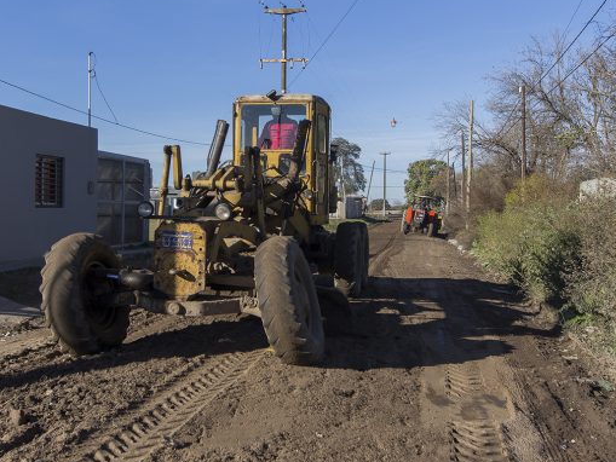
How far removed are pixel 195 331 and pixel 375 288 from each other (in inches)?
219

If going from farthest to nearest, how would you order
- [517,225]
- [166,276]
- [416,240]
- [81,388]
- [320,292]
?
1. [416,240]
2. [517,225]
3. [320,292]
4. [166,276]
5. [81,388]

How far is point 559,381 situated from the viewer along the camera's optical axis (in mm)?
7295

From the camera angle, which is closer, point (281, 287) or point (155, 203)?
point (281, 287)

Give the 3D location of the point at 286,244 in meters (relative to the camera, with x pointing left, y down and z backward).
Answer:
(0.21, 0.13, -7.13)

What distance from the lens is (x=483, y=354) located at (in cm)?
836

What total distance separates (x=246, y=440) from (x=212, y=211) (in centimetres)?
309

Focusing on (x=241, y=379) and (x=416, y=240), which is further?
(x=416, y=240)

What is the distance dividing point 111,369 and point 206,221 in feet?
5.55

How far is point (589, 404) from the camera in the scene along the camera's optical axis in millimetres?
6570

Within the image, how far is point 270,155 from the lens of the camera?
10358 mm

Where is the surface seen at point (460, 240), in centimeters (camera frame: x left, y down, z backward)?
(-640, 37, -3207)

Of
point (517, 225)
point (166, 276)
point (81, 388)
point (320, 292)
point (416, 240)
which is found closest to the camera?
point (81, 388)

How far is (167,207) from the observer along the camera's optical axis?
8.28m

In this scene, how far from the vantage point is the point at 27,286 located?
42.1ft

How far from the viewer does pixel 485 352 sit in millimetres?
8498

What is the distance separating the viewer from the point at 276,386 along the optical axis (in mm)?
6697

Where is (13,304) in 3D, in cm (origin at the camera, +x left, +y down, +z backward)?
(439, 109, -1122)

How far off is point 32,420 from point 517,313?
25.9 feet

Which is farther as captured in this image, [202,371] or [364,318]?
[364,318]

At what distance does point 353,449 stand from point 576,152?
86.2 ft

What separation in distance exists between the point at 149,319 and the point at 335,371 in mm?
3850

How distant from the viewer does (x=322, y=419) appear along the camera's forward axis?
5822 mm
